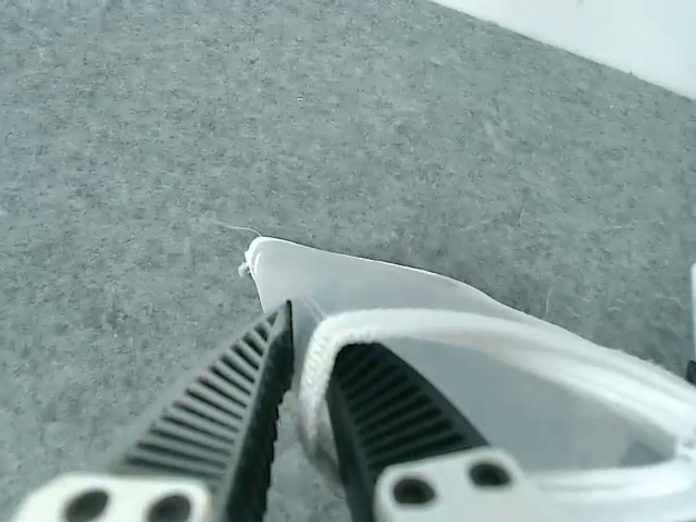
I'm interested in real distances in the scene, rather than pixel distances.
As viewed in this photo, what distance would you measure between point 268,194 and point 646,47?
1.045 feet

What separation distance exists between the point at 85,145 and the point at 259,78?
0.126m

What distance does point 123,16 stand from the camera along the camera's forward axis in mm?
366

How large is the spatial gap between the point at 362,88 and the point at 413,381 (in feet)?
1.008

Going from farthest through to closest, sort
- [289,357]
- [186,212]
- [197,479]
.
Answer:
1. [186,212]
2. [289,357]
3. [197,479]

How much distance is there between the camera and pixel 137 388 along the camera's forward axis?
0.879ft

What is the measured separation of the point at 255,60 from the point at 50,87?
5.50 inches

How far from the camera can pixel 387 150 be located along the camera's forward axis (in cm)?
34.5

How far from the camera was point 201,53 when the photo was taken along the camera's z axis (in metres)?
0.359

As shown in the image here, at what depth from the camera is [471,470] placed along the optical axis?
0.250 feet

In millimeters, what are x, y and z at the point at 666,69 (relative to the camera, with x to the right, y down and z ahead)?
(254, -157, 390)

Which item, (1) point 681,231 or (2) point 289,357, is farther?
(1) point 681,231

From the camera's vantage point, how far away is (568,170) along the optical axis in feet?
1.151

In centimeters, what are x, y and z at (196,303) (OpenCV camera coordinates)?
(-8.8, 2.2, 28.7)

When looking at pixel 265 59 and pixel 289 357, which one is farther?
pixel 265 59

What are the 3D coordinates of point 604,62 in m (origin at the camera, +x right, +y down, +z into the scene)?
(0.210, -0.167, 0.403)

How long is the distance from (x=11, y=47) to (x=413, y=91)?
28.8 centimetres

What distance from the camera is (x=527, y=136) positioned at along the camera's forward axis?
360 mm

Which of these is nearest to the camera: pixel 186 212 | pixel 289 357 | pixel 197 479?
pixel 197 479

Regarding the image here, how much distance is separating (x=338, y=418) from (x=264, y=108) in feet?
0.957

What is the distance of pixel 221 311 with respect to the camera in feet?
0.942

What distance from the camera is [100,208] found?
0.998ft

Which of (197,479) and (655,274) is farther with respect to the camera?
(655,274)
